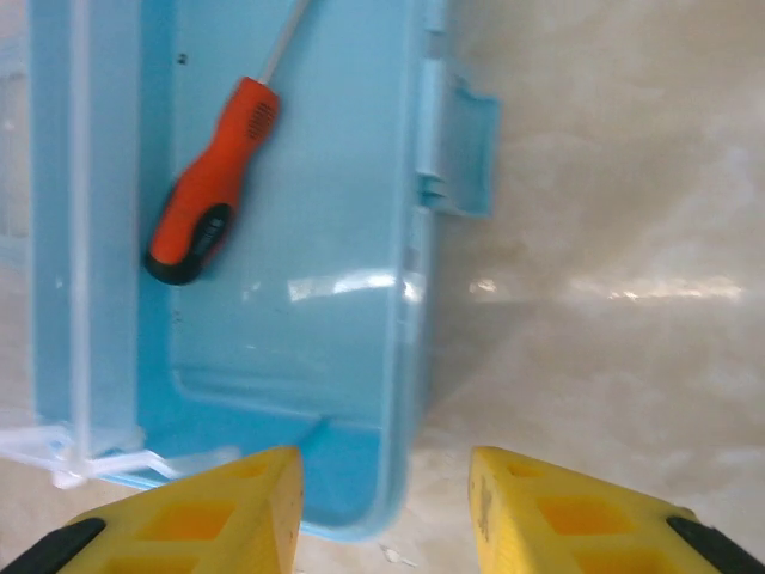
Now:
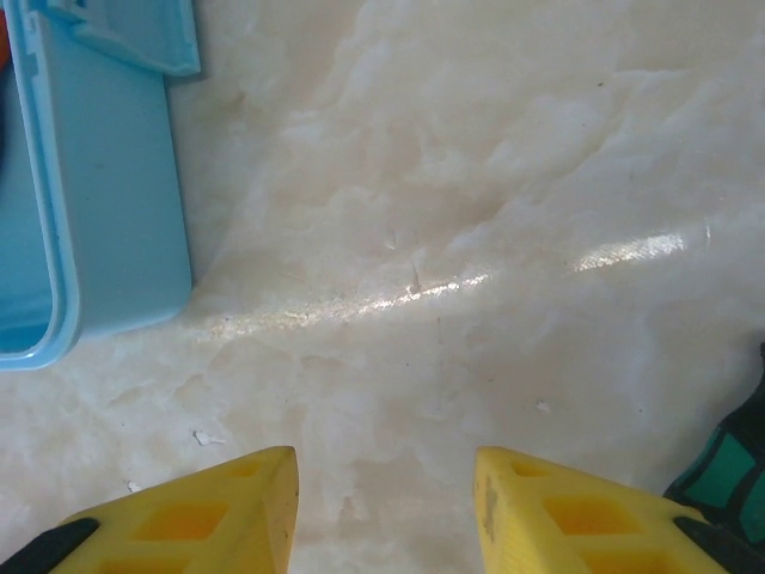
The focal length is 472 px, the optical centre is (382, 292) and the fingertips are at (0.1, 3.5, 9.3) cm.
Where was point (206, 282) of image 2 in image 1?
[436, 415]
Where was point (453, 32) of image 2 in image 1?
out of view
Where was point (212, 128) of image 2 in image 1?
[476, 268]
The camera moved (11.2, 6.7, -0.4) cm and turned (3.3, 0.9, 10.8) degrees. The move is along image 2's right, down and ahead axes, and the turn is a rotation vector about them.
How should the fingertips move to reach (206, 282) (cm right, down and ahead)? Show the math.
Match in image 1: (436, 415)
Lens distortion: small
Without the rotation = (436, 415) rotated by (-3.3, -0.9, -10.8) degrees = (454, 432)
Parallax in x = 454 - 206 = 248 px
Pixels from centre = 454 - 382 = 72 px
Depth = (focal length * move right - pixels from centre * move ahead) / parallax = (472 * 11.2 - 72 * (-0.4)) / 248 = (5286.4 - (-28.8)) / 248 = 5315.2 / 248 = 21.4 cm
Right of the camera = (x - centre x) * depth / focal length = (206 - 382) * 21.4 / 472 = -8.0 cm
Down from the camera = (y - centre y) * depth / focal length = (282 - 292) * 21.4 / 472 = -0.5 cm
Offset = (right, down, depth) - fingertips = (-8.0, -0.5, 21.4) - (0.1, 3.5, 9.3) = (-8.1, -4.0, 12.1) cm
If I closed now, would that point be between the fingertips? no
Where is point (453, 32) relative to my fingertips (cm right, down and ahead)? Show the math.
Match in image 1: out of view, so can't triangulate
Depth by eye ~ 17.8 cm
Right of the camera = (x - centre x) * depth / focal length = (453 - 382) * 17.8 / 472 = 2.7 cm
Down from the camera = (y - centre y) * depth / focal length = (32 - 292) * 17.8 / 472 = -9.8 cm
Offset = (right, down, depth) - fingertips = (2.7, -9.8, 17.8) - (0.1, 3.5, 9.3) = (2.6, -13.3, 8.5) cm
If I closed now, would that point be between the fingertips? no
